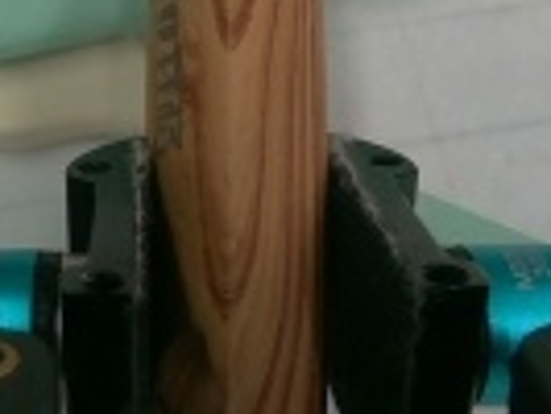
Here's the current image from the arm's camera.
Prompt: How far into the scene is the point at (308, 151), counting from the camera (cm)?
Response: Depth: 8.8 centimetres.

Prompt: what is distance of the point at (511, 31) to the camera
Measure in cm.
Response: Around 14.1 centimetres.

Prompt: Which one is closer up, the point at (279, 358) or the point at (466, 213)?
Response: The point at (279, 358) is closest.

